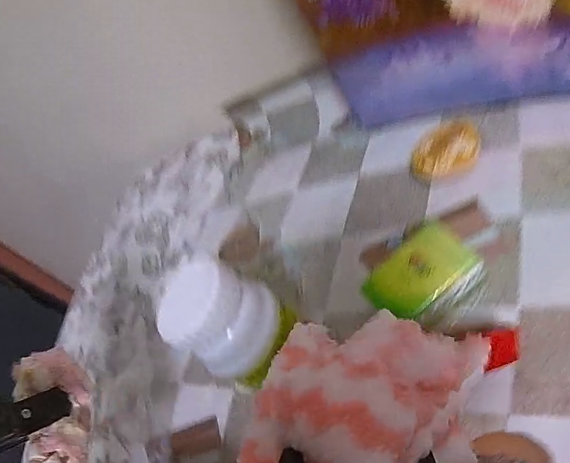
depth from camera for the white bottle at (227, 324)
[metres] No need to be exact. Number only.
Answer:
0.22
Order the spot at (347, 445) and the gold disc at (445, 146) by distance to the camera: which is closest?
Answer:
spot at (347, 445)
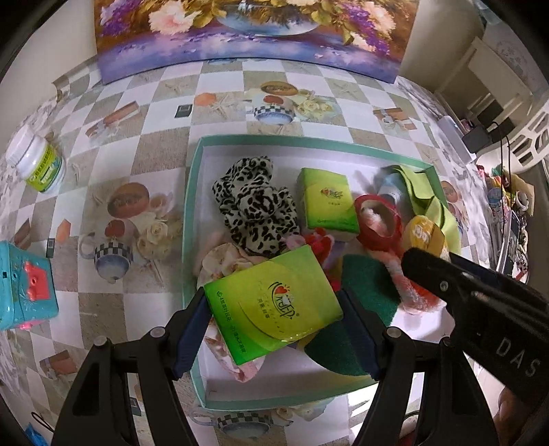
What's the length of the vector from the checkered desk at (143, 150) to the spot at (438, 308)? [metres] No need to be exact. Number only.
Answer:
0.32
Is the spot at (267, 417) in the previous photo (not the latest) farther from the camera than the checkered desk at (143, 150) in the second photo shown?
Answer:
no
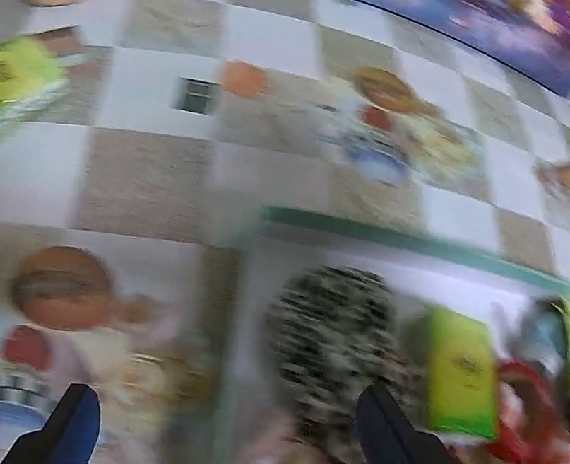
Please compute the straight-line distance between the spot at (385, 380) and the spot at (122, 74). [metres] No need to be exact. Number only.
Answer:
0.21
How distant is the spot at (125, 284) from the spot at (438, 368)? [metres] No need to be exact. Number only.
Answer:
0.15
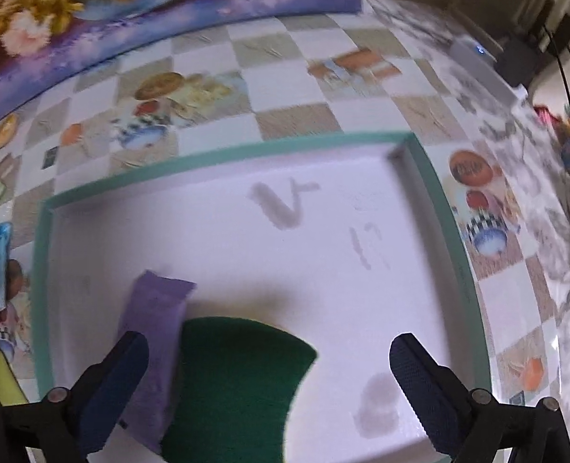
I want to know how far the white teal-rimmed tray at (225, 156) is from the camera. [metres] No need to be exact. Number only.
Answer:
0.19
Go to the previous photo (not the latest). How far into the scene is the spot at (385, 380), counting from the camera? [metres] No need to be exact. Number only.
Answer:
0.16
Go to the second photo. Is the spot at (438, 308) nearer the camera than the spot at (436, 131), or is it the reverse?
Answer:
spot at (438, 308)
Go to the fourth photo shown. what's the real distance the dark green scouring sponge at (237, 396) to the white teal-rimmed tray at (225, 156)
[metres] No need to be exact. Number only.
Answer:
0.15
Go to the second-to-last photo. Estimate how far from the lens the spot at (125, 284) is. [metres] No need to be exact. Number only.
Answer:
0.19
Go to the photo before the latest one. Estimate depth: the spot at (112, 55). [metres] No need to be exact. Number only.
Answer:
0.23
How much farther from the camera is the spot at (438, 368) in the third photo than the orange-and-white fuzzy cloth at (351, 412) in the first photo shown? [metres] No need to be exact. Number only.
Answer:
0.09
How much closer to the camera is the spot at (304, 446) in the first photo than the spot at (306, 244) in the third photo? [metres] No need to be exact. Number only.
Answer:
0.11
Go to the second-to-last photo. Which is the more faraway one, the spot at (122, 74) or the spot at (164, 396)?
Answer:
spot at (122, 74)
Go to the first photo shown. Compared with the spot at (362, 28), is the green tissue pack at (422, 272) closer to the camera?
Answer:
yes
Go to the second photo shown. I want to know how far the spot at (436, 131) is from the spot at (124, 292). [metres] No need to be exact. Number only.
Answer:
0.56
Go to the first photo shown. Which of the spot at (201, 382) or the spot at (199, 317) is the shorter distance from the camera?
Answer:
spot at (199, 317)
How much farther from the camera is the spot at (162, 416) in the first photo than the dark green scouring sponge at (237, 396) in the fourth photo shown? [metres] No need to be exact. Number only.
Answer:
0.22
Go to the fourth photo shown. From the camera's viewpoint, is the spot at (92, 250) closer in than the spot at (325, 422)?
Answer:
no
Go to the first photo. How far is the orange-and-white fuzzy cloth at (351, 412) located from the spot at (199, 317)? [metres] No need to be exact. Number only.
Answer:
0.13
